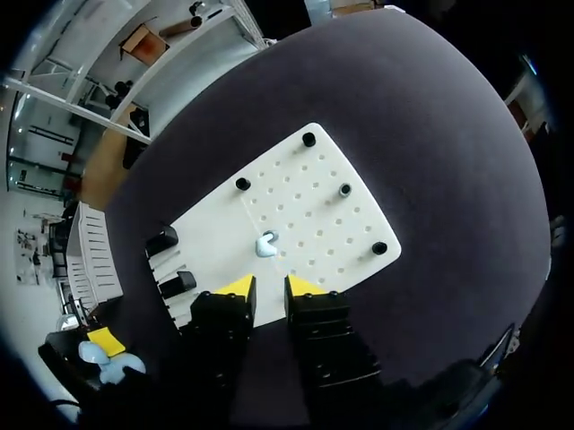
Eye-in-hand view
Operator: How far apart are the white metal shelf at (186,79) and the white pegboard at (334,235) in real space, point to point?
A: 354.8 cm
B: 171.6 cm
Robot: B
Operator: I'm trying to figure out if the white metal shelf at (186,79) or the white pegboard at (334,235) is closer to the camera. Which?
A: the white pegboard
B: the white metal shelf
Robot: A
